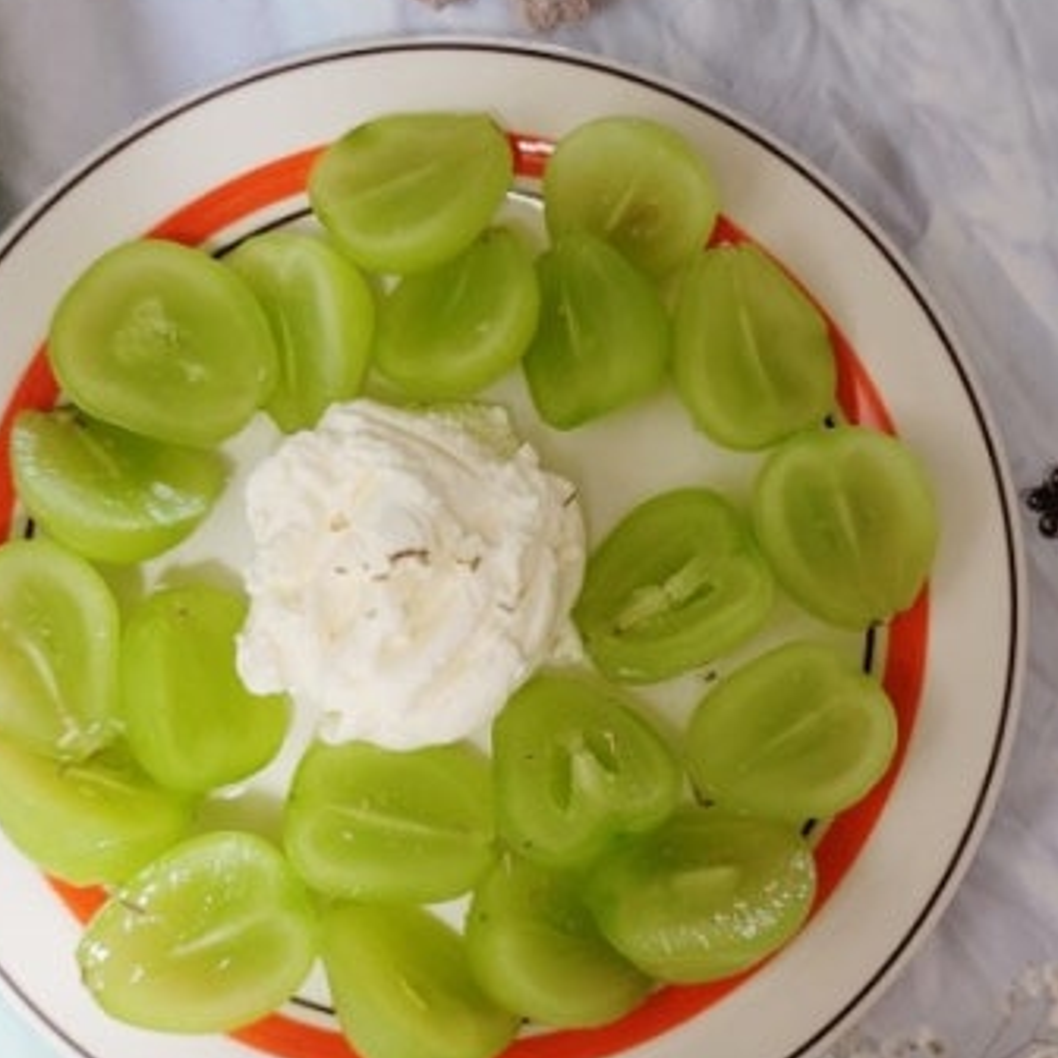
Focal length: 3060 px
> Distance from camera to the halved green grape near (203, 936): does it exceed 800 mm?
no
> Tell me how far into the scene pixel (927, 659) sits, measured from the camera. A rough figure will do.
approx. 515 mm
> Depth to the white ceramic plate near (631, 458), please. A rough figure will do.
approx. 523 mm
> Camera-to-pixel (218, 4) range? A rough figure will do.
approx. 527 mm
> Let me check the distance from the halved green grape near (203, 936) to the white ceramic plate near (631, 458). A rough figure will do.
approx. 109 mm
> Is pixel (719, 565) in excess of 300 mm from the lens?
yes
